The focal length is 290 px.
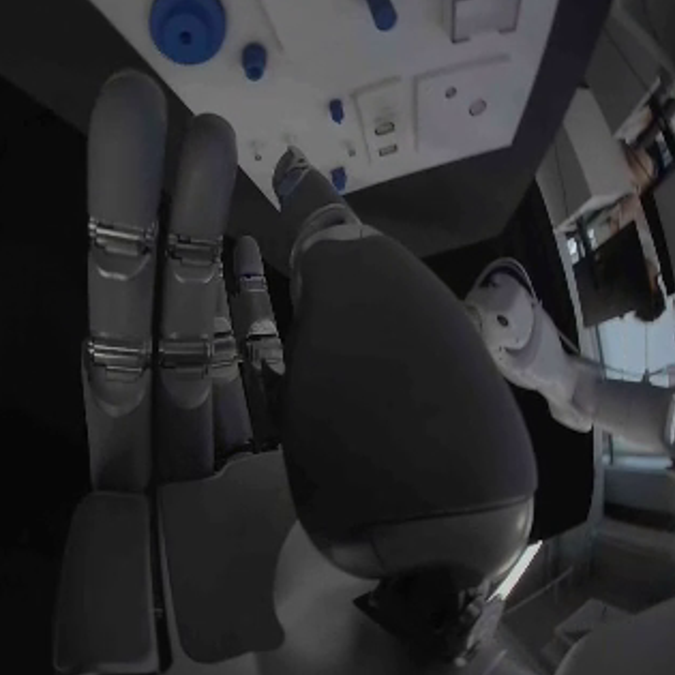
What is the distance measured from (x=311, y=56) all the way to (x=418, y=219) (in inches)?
15.36

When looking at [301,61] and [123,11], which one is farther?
[301,61]

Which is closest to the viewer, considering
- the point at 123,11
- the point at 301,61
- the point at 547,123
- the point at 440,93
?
the point at 123,11

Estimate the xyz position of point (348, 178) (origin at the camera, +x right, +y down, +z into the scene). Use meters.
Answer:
(0.018, -0.181, 0.385)

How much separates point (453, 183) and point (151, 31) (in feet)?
1.51

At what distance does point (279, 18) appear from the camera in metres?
0.15

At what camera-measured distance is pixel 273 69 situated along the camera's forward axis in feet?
0.68

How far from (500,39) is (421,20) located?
0.310 feet

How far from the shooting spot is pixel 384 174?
0.39 meters

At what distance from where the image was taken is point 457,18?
0.538 ft

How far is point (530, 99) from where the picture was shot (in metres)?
0.28

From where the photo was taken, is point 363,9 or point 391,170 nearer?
point 363,9

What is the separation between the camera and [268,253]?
56.2 cm

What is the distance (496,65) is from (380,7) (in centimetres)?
17.5

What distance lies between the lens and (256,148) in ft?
0.96

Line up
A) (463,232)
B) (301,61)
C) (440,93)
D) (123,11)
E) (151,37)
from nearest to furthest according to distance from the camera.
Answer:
(123,11) < (151,37) < (301,61) < (440,93) < (463,232)

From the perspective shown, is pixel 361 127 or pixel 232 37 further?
pixel 361 127

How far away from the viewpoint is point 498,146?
354 mm

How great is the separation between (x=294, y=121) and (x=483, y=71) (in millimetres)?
212

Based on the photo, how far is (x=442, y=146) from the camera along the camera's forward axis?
0.34 meters

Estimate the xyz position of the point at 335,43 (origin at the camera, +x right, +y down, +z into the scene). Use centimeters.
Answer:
(0.4, -19.3, 18.6)

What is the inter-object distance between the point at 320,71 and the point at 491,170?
0.34 metres

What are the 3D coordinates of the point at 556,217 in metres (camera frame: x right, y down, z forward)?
(1.206, -0.464, 1.265)
